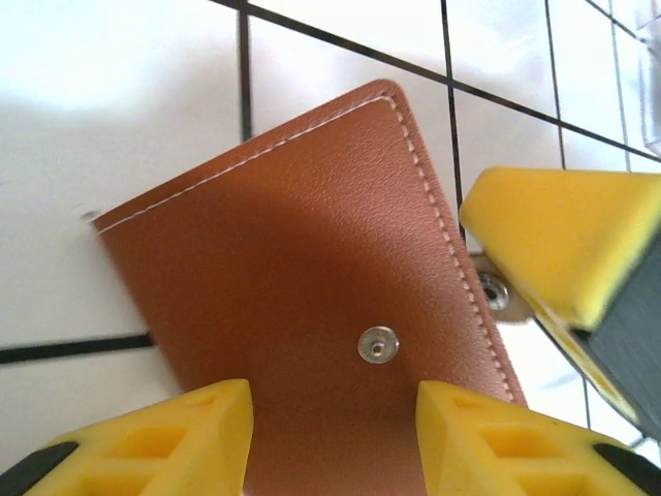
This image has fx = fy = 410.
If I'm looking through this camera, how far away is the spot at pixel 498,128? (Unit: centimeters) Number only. 20.2
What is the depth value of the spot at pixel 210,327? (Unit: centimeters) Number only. 9.1
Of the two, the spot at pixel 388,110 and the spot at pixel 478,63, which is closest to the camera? spot at pixel 388,110
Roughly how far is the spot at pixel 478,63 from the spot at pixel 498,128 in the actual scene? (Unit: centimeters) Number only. 3.3
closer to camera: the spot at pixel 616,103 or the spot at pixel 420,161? spot at pixel 420,161
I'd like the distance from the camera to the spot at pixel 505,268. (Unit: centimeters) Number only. 9.0
